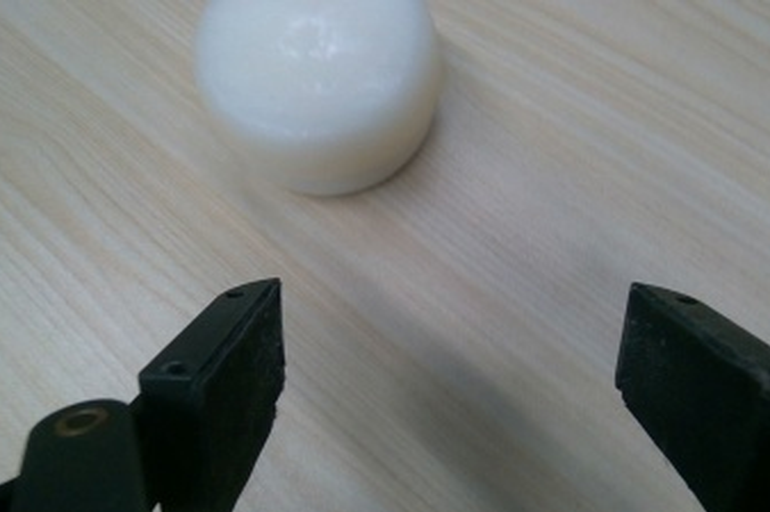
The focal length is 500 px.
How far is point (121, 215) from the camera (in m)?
0.153
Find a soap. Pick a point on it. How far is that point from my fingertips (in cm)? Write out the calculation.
Where the fingertips would meet: pixel (441, 301), depth ~ 11.2 cm
Soap: pixel (320, 69), depth ~ 12.1 cm
Forward = object depth - fingertip depth = 12.1 - 11.2 = 0.9 cm
Right of the fingertips ~ -2.9 cm
Down from the fingertips ~ -5.6 cm
Straight-line distance = sqrt(forward**2 + right**2 + down**2) = sqrt(0.9**2 + (-2.9)**2 + (-5.6)**2) = 6.4 cm
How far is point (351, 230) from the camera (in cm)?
14.8
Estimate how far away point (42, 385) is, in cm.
14.2
